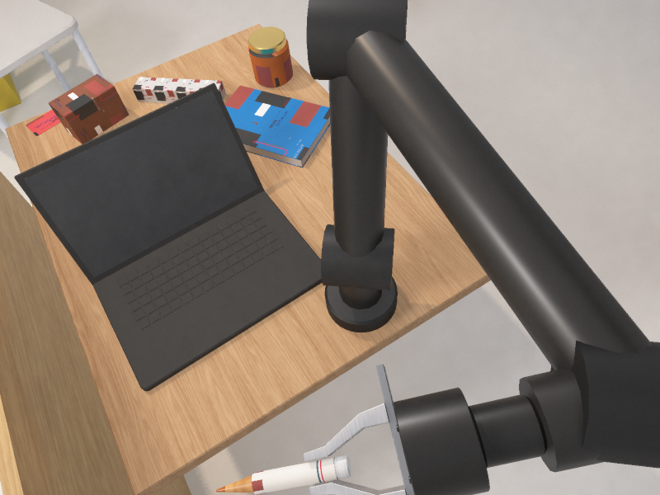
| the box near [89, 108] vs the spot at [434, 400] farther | the box near [89, 108] |
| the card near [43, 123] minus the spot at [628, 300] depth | -381 millimeters |
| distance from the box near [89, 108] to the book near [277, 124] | 384 millimeters |
